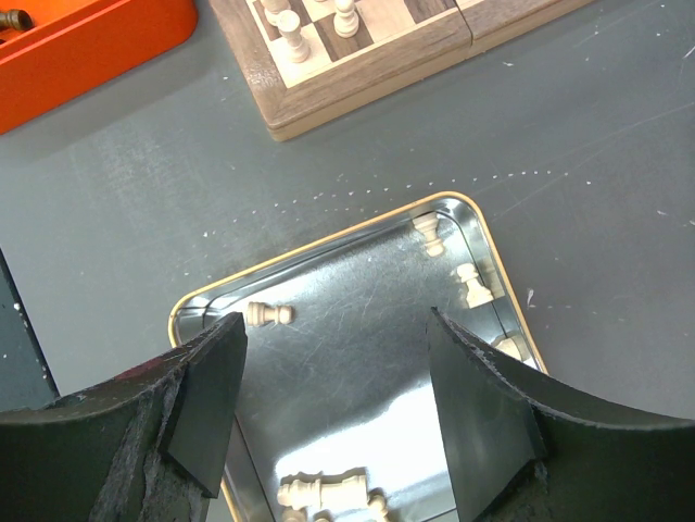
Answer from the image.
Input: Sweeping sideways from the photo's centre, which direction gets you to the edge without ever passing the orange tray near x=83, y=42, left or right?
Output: right
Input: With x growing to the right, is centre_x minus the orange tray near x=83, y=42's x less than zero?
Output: no
